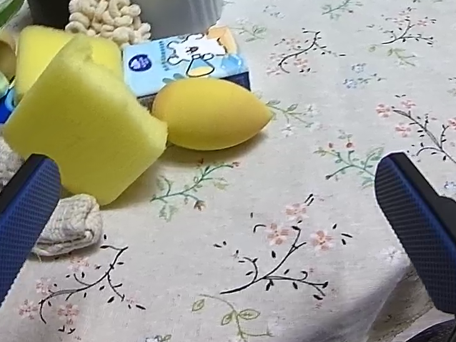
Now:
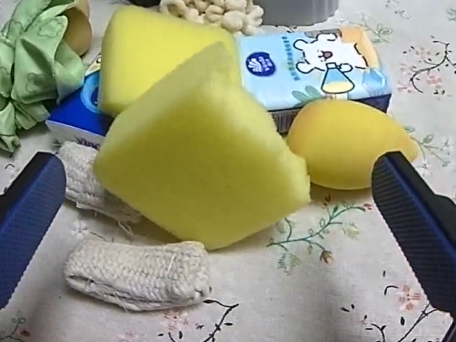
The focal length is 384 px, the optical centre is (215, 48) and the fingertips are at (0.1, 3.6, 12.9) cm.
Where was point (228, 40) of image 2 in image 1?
[115, 48]
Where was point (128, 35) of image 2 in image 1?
[29, 46]
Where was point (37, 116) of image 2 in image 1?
out of view
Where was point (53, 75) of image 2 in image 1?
out of view
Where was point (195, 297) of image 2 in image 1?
[86, 235]
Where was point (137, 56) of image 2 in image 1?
[34, 60]
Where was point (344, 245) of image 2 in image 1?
[215, 195]
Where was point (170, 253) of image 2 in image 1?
[66, 202]
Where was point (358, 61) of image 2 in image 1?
[219, 50]
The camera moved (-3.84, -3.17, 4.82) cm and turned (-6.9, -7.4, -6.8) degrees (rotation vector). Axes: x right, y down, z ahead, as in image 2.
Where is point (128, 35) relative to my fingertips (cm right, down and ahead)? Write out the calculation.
Match in image 1: (29, 46)
Lens distortion: noticeable, but triangulation still works here
With the camera's turn undone = (29, 46) rotated by (6.9, 7.4, 6.8) degrees = (89, -18)
Parallax in y = -18 - 35 = -53 px
Pixels from centre = -18 - 48 = -66 px
Depth = (focal length * move down - pixels from centre * move ahead) / parallax = (384 * (-3.17) - (-66) * 4.82) / (-53) = (-1217.28 - (-318.12)) / (-53) = -899.16 / (-53) = 17.0 cm
Right of the camera = (x - centre x) * depth / focal length = (128 - 215) * 17.0 / 384 = -3.9 cm
Down from the camera = (y - centre y) * depth / focal length = (35 - 48) * 17.0 / 384 = -0.6 cm
From the fingertips = (right, down, depth) - fingertips = (-3.9, -0.6, 17.0) - (0.1, 3.6, 12.9) = (-4.0, -4.2, 4.1) cm
Between the fingers? no
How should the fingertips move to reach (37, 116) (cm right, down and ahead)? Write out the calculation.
Match in image 1: out of view, so can't triangulate
Depth by eye: about 19.2 cm
Right of the camera: about -9.8 cm
Down from the camera: about 3.7 cm
From the fingertips = (right, down, depth) - fingertips = (-9.8, 3.7, 19.2) - (0.1, 3.6, 12.9) = (-9.9, 0.1, 6.3) cm
Between the fingers? no
